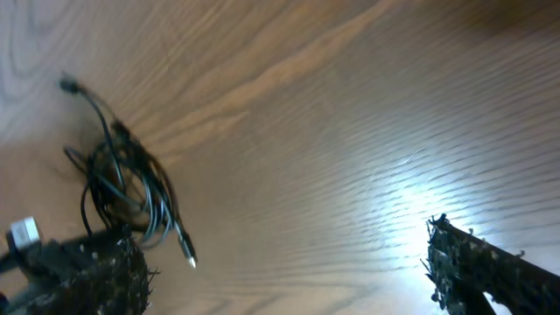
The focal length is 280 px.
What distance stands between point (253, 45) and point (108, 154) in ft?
0.887

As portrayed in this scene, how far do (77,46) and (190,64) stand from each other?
18.1 centimetres

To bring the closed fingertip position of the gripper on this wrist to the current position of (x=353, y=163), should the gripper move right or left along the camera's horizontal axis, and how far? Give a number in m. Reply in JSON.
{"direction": "right", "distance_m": 0.057}

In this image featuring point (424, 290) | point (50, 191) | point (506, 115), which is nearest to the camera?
point (424, 290)

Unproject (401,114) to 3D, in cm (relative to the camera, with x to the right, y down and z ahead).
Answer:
(8.1, -2.7, 18.4)

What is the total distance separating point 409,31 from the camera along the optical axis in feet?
0.549

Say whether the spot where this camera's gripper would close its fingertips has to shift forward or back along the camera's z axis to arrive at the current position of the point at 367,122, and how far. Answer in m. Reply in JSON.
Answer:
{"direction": "forward", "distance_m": 0.102}

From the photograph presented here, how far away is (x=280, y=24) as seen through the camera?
0.672 feet

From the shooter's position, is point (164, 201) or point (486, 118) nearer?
point (486, 118)

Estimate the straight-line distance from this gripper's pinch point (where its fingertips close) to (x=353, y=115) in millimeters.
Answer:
134

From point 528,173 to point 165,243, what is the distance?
381 millimetres

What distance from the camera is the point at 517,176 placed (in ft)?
0.539

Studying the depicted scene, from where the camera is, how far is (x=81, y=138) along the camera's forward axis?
0.398m

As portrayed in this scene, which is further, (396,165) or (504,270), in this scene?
(396,165)

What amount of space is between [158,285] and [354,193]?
360mm

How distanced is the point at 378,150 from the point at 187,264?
0.958 ft

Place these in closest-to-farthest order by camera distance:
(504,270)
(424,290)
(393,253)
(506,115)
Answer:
1. (504,270)
2. (424,290)
3. (506,115)
4. (393,253)

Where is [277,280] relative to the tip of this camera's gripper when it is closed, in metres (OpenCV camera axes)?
(0.001, 0.094, 0.199)

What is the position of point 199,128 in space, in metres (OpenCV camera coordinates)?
(-0.077, -0.028, 0.278)

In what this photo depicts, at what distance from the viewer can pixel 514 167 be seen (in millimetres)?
163

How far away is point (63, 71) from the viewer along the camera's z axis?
36.5 centimetres

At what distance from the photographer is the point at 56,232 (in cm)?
57.3

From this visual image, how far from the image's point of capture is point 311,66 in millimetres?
203

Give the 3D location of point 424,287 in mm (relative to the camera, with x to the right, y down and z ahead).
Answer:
(45, 40, 87)

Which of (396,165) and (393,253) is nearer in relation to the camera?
(396,165)

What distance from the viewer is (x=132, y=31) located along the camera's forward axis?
0.917 ft

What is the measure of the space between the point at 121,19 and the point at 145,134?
0.392 feet
